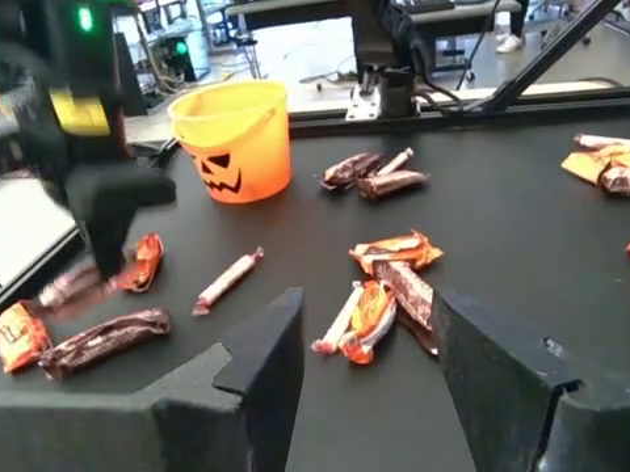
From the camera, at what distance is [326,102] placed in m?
0.80

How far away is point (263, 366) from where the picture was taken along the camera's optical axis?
0.07m

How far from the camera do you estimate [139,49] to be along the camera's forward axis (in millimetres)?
4197

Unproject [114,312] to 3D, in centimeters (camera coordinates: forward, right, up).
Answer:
(39.7, -18.4, -7.1)

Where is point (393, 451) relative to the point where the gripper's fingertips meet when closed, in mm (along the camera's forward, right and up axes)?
(141, 33, -109)

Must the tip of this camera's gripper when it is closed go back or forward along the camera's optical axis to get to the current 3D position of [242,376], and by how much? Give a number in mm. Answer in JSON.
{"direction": "back", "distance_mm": 46}

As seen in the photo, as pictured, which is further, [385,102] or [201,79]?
[201,79]

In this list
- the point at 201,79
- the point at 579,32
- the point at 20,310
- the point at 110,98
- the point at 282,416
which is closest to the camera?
the point at 282,416

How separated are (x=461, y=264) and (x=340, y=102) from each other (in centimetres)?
49.4

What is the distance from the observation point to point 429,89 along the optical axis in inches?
27.75

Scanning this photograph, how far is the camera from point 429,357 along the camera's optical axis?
0.30 metres

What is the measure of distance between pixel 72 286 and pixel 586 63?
3807 mm

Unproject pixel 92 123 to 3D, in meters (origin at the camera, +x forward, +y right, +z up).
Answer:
(0.303, -0.156, 0.079)

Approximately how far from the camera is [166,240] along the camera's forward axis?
0.49 m

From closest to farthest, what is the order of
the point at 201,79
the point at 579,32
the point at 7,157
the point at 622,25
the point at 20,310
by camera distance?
the point at 7,157, the point at 20,310, the point at 579,32, the point at 622,25, the point at 201,79

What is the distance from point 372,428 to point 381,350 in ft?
0.20

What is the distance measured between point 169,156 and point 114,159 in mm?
384

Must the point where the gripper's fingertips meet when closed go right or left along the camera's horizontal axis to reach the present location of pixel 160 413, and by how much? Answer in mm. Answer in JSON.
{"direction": "left", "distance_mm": 27}

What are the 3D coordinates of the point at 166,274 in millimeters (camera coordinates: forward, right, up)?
(435, -150, -39)

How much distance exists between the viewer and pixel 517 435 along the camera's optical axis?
6.6cm

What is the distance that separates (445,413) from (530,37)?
14.343ft

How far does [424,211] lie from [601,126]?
1.067 ft

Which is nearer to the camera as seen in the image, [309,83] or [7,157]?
[7,157]

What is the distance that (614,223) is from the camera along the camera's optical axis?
39.2 cm

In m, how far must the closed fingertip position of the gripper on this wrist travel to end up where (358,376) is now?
0.21

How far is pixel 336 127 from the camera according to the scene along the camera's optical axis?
0.68 metres

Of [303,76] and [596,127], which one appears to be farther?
[303,76]
